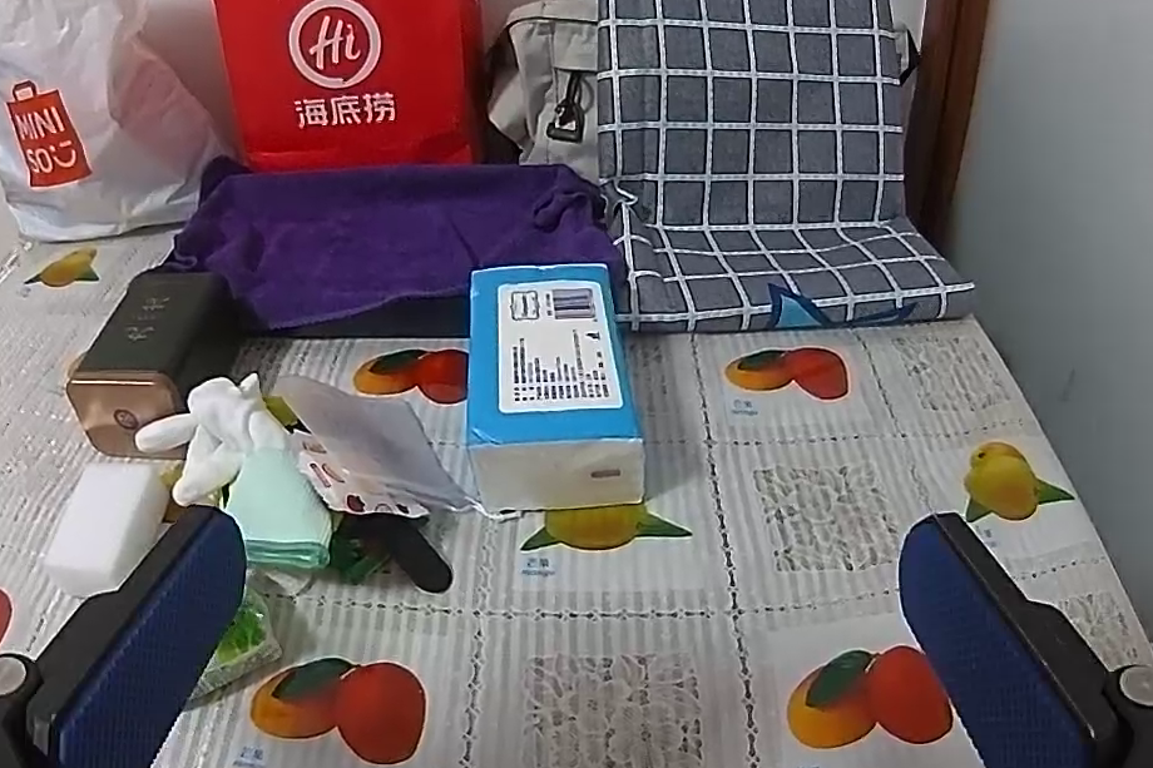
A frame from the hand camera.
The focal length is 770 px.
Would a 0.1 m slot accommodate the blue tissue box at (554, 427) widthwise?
Yes.
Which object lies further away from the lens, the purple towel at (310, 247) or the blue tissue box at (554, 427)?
The purple towel.
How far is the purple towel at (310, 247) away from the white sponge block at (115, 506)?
32.2 cm.
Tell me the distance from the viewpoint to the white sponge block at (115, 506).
36.1 cm.
